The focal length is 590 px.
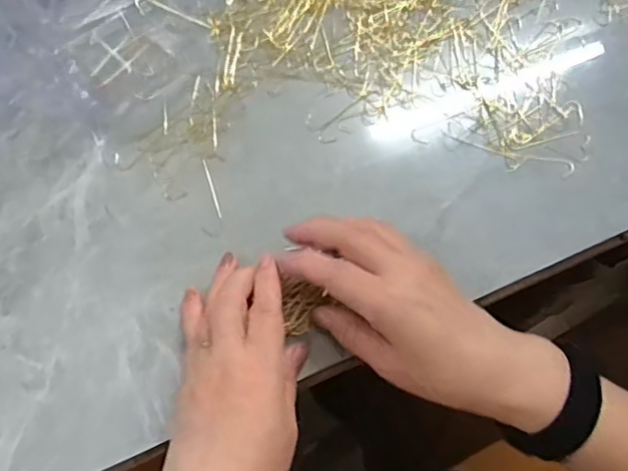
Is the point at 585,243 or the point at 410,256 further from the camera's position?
the point at 585,243

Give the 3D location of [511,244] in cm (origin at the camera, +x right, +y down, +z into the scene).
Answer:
(14.0, 0.5, 41.4)

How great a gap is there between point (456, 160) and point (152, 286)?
23.2 centimetres

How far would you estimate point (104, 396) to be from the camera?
382 millimetres

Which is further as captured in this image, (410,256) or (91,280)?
(91,280)

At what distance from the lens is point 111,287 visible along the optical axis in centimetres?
40.2

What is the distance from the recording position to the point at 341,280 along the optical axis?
0.34m

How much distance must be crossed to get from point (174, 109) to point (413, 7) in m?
0.21

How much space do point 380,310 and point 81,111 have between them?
0.903ft

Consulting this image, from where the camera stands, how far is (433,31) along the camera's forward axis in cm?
47.2

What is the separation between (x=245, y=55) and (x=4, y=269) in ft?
0.76

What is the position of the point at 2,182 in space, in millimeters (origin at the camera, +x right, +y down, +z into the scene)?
(-221, -39, 432)

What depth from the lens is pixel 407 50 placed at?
46.3 centimetres

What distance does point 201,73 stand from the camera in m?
0.46

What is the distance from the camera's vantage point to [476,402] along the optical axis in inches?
12.92

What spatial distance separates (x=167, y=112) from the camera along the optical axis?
1.467 ft

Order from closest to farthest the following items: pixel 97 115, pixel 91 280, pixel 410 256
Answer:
1. pixel 410 256
2. pixel 91 280
3. pixel 97 115

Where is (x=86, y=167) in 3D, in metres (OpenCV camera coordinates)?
(-0.163, -0.050, 0.433)

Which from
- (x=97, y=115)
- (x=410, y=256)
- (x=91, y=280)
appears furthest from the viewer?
(x=97, y=115)

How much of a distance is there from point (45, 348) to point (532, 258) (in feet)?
1.07

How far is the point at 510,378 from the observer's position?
326mm

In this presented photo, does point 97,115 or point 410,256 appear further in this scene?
point 97,115

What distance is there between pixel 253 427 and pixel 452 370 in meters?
0.11
